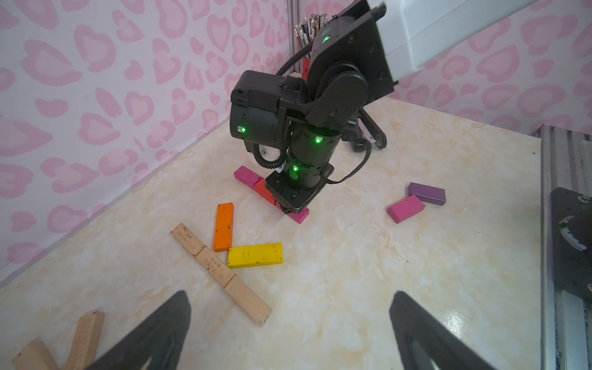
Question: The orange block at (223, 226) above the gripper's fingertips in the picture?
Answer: yes

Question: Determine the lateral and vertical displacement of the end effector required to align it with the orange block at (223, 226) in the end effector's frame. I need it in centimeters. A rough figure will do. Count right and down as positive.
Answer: (-12, 15)

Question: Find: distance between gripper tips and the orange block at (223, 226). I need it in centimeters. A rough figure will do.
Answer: 31

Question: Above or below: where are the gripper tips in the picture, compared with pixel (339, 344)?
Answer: above

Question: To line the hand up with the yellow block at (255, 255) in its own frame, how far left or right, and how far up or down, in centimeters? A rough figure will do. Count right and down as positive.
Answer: (-6, 17)

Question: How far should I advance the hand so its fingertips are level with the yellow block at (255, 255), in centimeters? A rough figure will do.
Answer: 19

